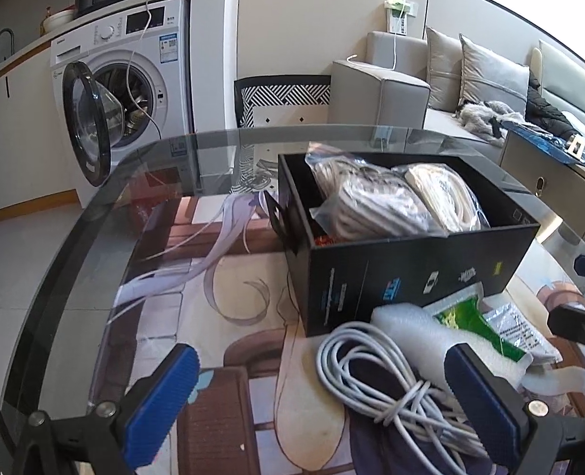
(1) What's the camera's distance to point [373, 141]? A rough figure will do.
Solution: 567 mm.
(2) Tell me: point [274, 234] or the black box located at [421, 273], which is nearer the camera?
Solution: The black box located at [421, 273].
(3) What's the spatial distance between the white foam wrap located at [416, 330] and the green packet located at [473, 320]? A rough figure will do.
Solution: 53 mm.
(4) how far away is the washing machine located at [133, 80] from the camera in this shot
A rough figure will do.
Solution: 889 mm.
